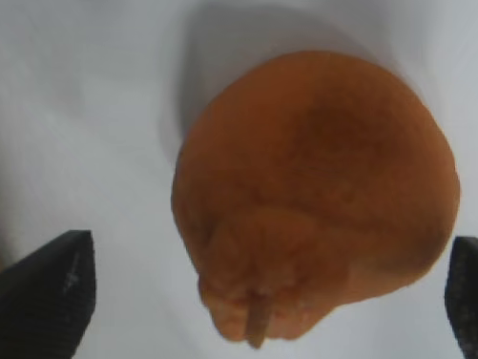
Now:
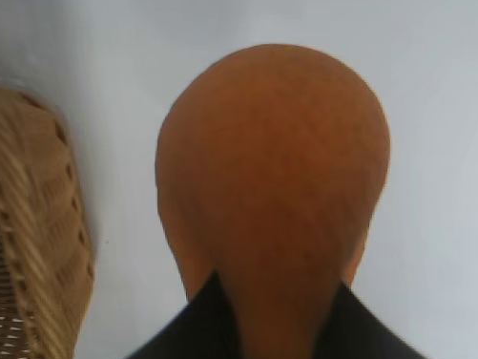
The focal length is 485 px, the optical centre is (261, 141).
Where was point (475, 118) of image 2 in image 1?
out of view
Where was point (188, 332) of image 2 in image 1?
on the gripper
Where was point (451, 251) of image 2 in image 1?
out of view
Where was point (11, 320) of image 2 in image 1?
out of view
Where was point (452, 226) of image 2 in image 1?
out of view
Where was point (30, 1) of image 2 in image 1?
out of view
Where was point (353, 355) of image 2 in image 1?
on the gripper
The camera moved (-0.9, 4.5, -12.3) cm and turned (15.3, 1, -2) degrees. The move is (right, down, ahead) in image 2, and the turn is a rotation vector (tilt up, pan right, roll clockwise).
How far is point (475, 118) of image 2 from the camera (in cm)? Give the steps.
Match in image 1: out of view, so can't triangulate
Depth ≈ 26.5 cm
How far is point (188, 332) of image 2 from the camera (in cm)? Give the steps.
Match in image 1: it moves with the camera, so can't triangulate
Depth ≈ 7.6 cm
